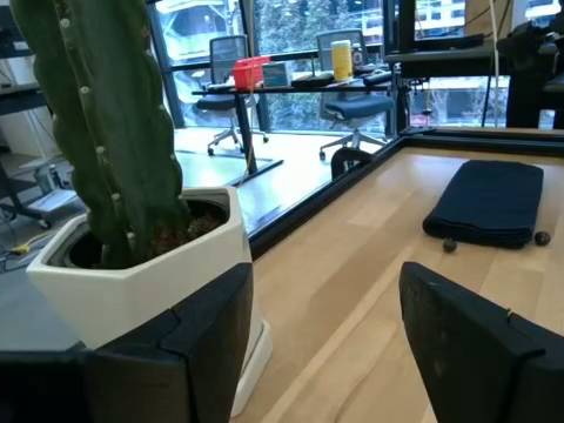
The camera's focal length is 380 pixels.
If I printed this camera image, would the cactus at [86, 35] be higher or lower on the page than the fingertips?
higher
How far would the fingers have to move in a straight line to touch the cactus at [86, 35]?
around 18 centimeters
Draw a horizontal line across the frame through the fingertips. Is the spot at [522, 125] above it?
yes
